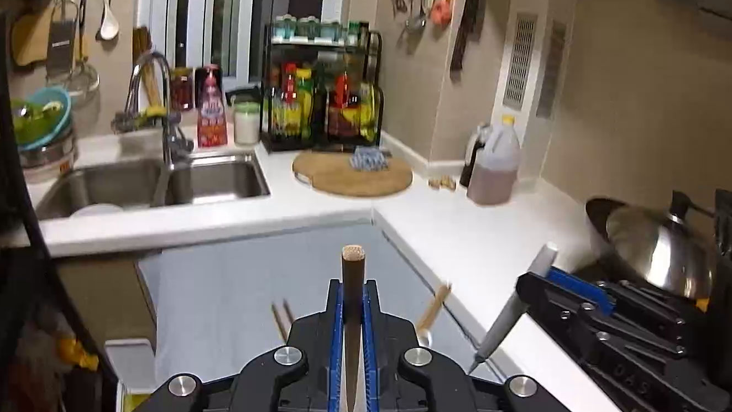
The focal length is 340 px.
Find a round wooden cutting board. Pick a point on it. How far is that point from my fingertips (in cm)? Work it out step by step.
Where the fingertips would meet: pixel (353, 292), depth ≈ 13.1 cm
Round wooden cutting board: pixel (354, 175), depth ≈ 93.5 cm
Forward = object depth - fingertip depth = 93.5 - 13.1 = 80.4 cm
Right of the fingertips ≈ 0.0 cm
Down from the fingertips ≈ -11.3 cm
Straight-line distance = sqrt(forward^2 + right^2 + down^2) = sqrt(80.4^2 + 0.0^2 + (-11.3)^2) = 81.2 cm
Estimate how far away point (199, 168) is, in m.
1.00
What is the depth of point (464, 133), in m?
0.97
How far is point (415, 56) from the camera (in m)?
0.96
